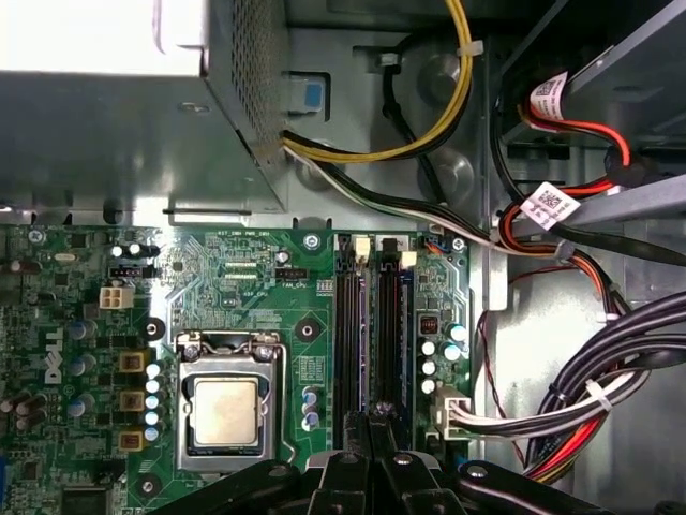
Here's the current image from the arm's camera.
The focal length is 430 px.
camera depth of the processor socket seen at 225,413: 20.0 cm
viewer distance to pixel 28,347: 20.2 cm
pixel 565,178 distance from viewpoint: 22.2 cm
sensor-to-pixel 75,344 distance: 20.3 cm
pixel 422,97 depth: 22.7 cm
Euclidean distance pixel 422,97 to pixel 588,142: 8.8 cm
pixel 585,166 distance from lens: 22.3 cm
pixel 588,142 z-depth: 21.5 cm
